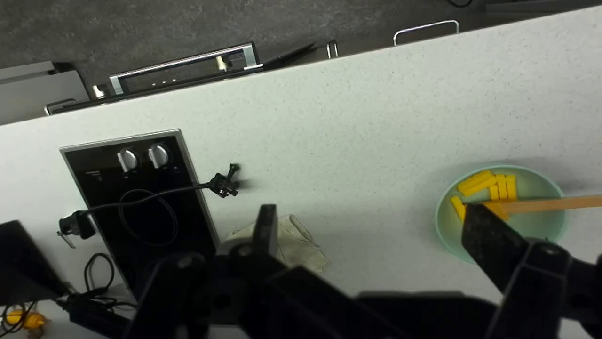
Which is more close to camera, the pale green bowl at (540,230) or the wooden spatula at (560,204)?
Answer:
the wooden spatula
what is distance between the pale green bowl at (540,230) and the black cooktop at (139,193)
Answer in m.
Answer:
around 0.754 metres
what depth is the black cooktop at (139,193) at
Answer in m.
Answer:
around 0.732 metres
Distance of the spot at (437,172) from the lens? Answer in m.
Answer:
around 0.566 metres
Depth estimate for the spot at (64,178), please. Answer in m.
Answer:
around 0.767 metres
